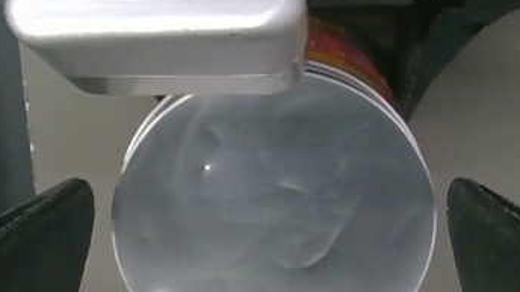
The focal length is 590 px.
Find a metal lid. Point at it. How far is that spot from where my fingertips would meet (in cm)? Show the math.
Where the fingertips would meet: at (269, 196), depth ≈ 14.9 cm
Metal lid: at (275, 215), depth ≈ 15.1 cm
Ahead = object depth - fingertip depth = 15.1 - 14.9 = 0.2 cm
Right of the fingertips ≈ 0.2 cm
Down from the fingertips ≈ 0.5 cm
Straight-line distance = √(ahead² + right² + down²) = √(0.2² + 0.2² + 0.5²) = 0.6 cm
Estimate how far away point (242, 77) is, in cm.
9.1
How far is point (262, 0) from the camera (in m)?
0.075
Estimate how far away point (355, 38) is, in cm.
21.8
